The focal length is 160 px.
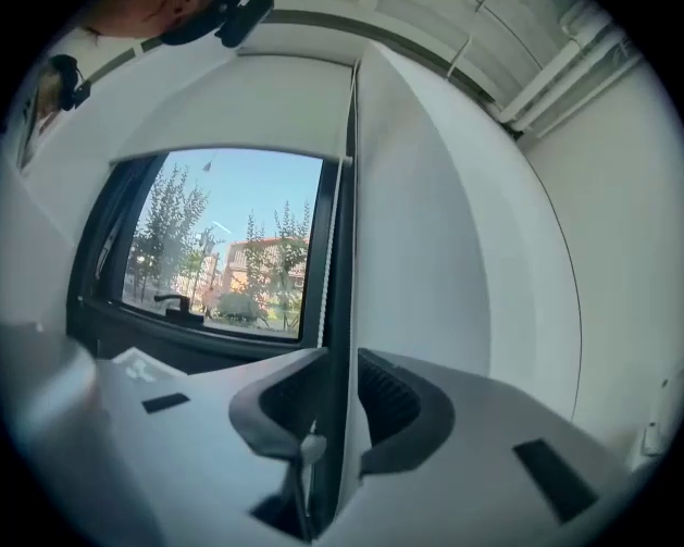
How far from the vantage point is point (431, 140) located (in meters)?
0.107

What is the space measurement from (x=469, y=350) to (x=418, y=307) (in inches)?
2.11

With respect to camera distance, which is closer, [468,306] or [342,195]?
[468,306]

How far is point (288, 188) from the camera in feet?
1.403

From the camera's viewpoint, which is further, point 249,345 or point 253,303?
point 253,303

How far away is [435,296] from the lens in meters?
0.102

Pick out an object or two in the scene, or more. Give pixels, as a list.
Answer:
- window [229,244]
- thin chain [330,244]

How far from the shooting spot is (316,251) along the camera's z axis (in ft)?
1.060

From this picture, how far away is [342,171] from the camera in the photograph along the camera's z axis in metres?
0.347

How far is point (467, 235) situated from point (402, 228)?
0.079 meters

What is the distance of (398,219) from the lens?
6.43 inches

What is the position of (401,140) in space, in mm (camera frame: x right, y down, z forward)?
(71, -158, 156)

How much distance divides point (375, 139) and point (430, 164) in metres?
0.209

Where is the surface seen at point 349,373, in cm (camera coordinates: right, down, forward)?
(1.2, 16.7, 25.0)

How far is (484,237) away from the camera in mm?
72

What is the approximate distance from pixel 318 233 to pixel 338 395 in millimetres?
304

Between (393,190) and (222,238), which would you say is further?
(222,238)

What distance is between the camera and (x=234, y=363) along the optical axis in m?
0.251
